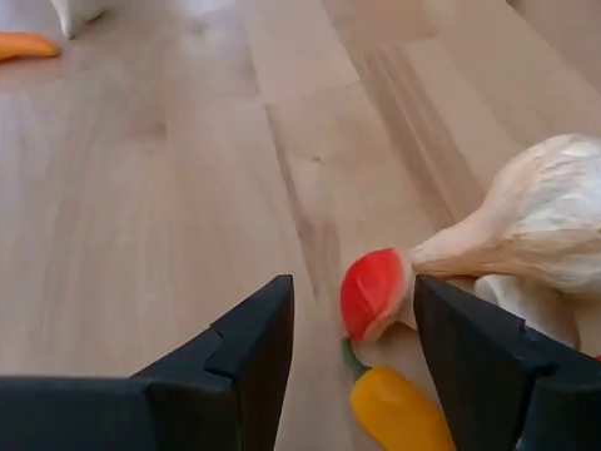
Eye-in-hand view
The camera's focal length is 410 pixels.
Length of the straight line joining the yellow-orange pepper @ (397, 407) and the white garlic bulb @ (566, 232), in cm?
Answer: approx. 6.1 cm
Along the viewing direction, how far away is the yellow-orange pepper @ (397, 407), in cm?
Answer: approx. 10.1 cm
Which is closest to the camera between the surface at (20, 128) and the white garlic bulb @ (566, 232)?
Answer: the white garlic bulb @ (566, 232)
distance camera the surface at (88, 279)
[cm]
Answer: approx. 15.0 cm
